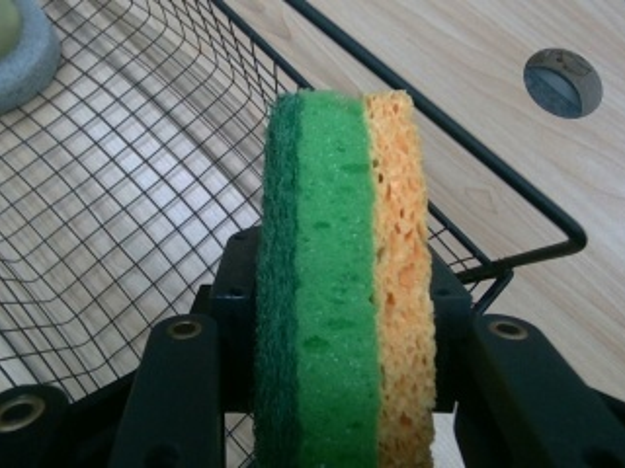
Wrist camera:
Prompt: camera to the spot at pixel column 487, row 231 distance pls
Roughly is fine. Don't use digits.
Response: Twenty-three centimetres

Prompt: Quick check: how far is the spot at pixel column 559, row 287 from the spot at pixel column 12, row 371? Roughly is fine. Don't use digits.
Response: Twenty-seven centimetres

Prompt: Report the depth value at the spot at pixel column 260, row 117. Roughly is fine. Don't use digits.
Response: Twenty-three centimetres

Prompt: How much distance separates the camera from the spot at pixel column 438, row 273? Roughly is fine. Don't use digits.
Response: Nine centimetres

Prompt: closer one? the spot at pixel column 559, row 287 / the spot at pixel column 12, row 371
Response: The spot at pixel column 12, row 371

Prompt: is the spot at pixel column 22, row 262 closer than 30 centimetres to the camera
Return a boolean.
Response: True

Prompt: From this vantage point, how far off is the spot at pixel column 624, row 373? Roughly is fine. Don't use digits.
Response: Twenty-two centimetres

